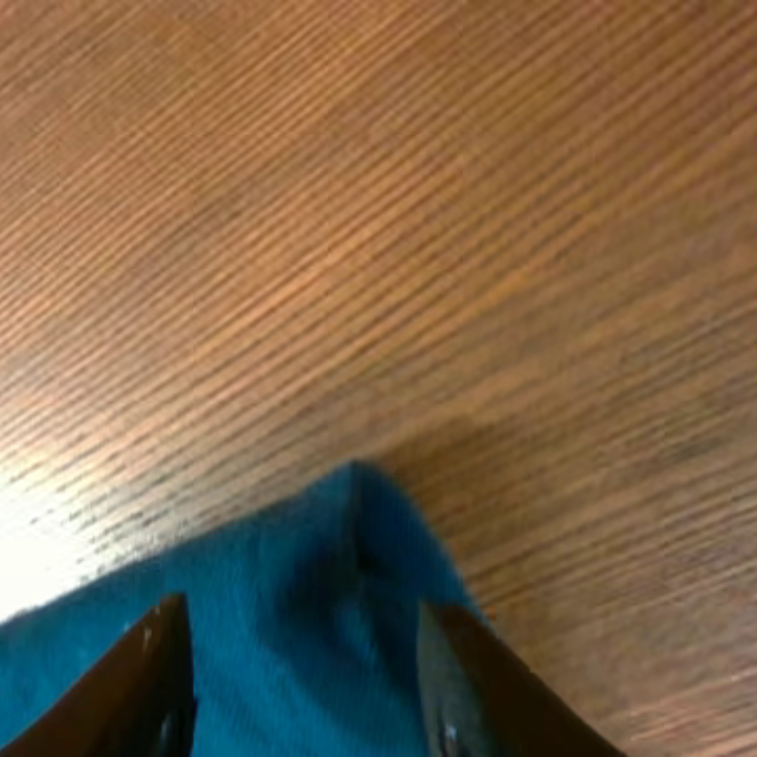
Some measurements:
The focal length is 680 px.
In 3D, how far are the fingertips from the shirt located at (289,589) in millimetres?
approximately 46 millimeters

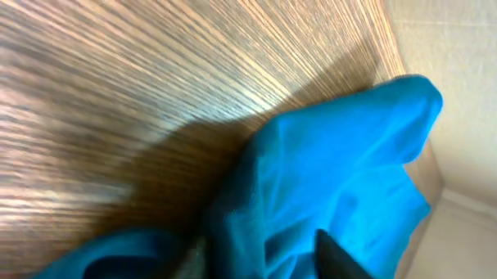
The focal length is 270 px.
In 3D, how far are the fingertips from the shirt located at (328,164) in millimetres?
approximately 79 millimeters

